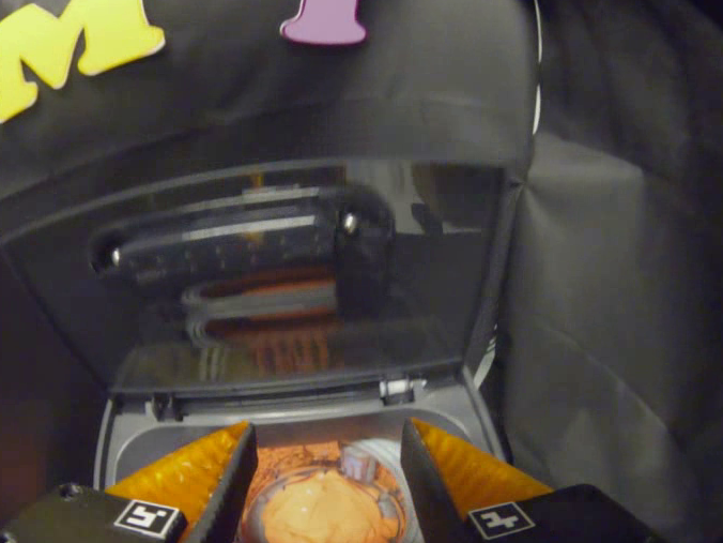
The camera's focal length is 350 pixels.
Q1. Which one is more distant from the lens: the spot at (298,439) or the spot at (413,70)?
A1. The spot at (413,70) is the more distant one.

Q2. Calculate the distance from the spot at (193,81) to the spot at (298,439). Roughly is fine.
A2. Best guess: 60 centimetres.

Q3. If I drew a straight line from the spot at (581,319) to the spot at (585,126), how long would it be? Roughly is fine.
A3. It comes to 37 centimetres.

